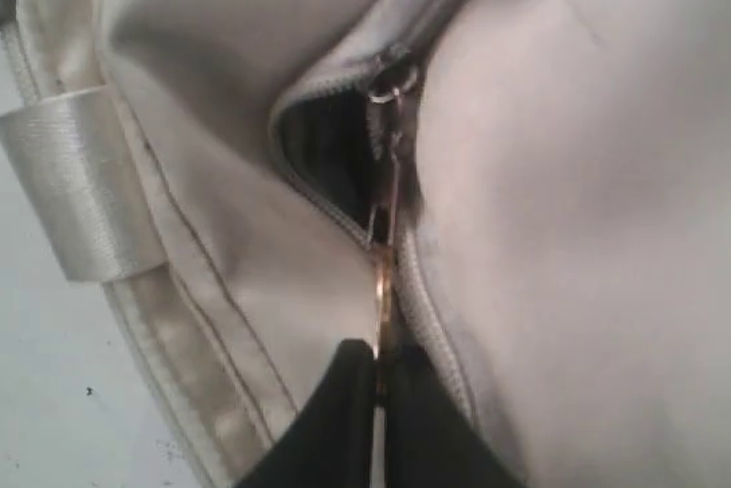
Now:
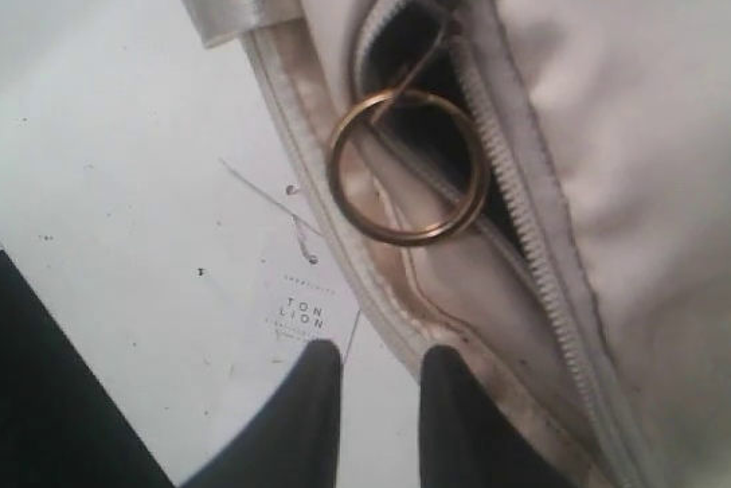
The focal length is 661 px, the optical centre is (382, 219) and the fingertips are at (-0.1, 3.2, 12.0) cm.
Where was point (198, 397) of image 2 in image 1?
out of view
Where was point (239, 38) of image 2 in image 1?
[99, 285]
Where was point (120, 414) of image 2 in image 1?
out of view
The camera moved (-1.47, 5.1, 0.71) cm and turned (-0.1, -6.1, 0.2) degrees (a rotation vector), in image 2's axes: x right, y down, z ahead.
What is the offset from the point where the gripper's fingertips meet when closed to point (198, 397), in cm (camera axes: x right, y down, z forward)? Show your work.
Match in image 1: out of view, so can't triangulate
Estimated depth ≈ 29.0 cm
Right of the camera = (x - centre x) × depth / focal length = (198 - 382) × 29.0 / 661 = -8.1 cm
Down from the camera = (y - centre y) × depth / focal length = (397 - 219) × 29.0 / 661 = 7.8 cm
From the fingertips = (right, down, depth) - fingertips = (-8.1, 7.8, 29.0) - (-0.1, 3.2, 12.0) = (-8.0, 4.6, 17.0) cm
Would the fingertips close on that exact spot? no
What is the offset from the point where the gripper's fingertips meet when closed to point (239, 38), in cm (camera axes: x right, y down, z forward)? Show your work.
Match in image 1: (99, 285)
Lens distortion: small
With the camera's turn undone = (99, 285) rotated by (0.1, 6.1, -0.2) degrees = (179, 282)
Shift in y = 282 - 38 = 244 px
Pixels from centre = 282 - 219 = 63 px
Depth = (focal length × move down - pixels from centre × move ahead) / shift = (661 × 5.1 - 63 × 0.71) / 244 = (3371.1 - 44.73) / 244 = 3326.37 / 244 = 13.6 cm
Right of the camera = (x - centre x) × depth / focal length = (239 - 382) × 13.6 / 661 = -2.9 cm
Down from the camera = (y - centre y) × depth / focal length = (38 - 219) × 13.6 / 661 = -3.7 cm
From the fingertips = (right, down, depth) - fingertips = (-2.9, -3.7, 13.6) - (-0.1, 3.2, 12.0) = (-2.8, -6.9, 1.6) cm
Would the fingertips close on that exact spot? no
